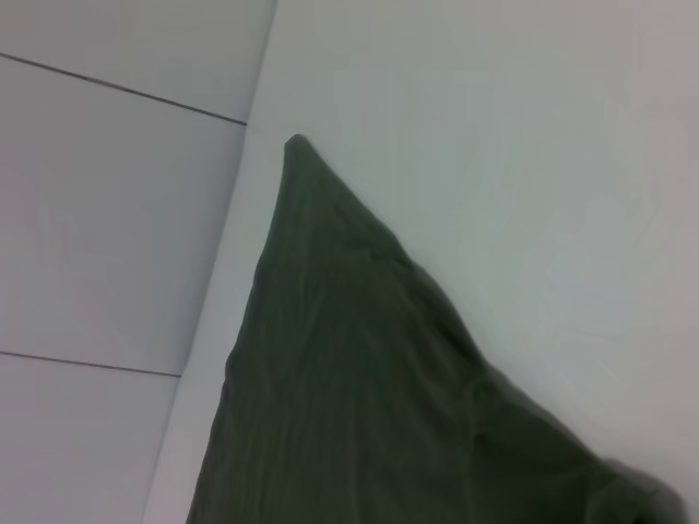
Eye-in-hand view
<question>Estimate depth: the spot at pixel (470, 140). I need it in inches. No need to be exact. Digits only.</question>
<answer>13</answer>
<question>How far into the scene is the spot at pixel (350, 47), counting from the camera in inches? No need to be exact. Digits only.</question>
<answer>21</answer>
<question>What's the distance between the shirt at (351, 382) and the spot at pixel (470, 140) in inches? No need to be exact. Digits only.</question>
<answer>7</answer>
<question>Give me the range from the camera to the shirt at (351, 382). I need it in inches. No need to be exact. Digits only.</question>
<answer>16</answer>
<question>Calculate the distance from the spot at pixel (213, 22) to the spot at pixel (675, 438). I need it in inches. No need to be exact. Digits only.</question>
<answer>31</answer>
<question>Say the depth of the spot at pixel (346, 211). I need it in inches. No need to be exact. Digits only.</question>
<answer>19</answer>
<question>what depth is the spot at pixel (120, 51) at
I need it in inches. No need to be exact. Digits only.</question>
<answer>33</answer>
